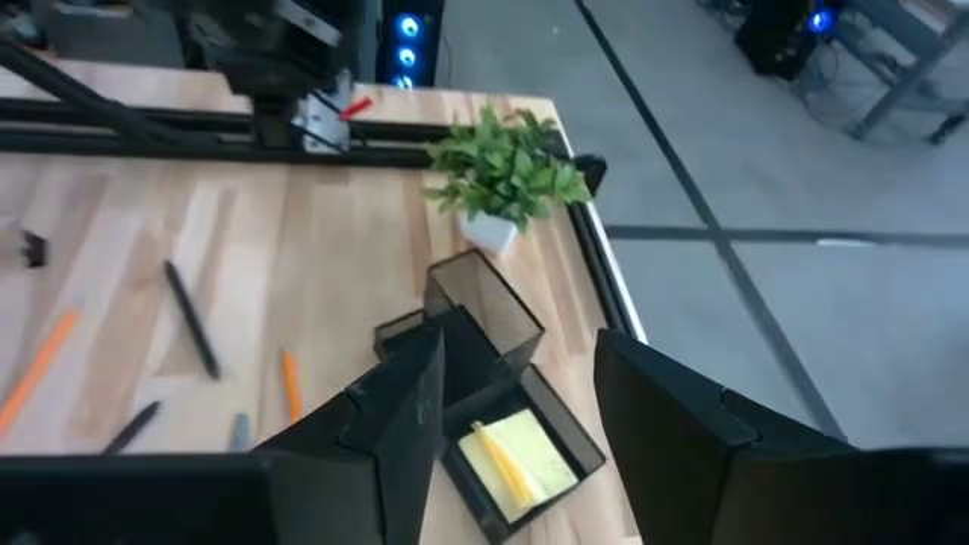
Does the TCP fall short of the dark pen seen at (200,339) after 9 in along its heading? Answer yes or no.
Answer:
yes
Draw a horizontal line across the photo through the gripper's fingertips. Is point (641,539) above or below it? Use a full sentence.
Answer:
Point (641,539) appears below the gripper's fingertips in the photo.
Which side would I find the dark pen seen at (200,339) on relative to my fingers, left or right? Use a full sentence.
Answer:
From the hand's current position, the dark pen seen at (200,339) is to the left.
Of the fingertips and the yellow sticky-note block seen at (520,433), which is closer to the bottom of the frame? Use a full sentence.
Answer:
The yellow sticky-note block seen at (520,433) is closer to the bottom edge than the fingertips.
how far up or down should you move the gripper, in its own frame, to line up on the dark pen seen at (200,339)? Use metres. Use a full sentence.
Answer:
The up/down offset of the dark pen seen at (200,339) from the tool axis, in the gripper's own frame, is 0.160 m down.
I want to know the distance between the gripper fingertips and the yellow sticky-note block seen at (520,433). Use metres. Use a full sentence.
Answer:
Measured from the fingertips, the yellow sticky-note block seen at (520,433) is 0.355 m away.
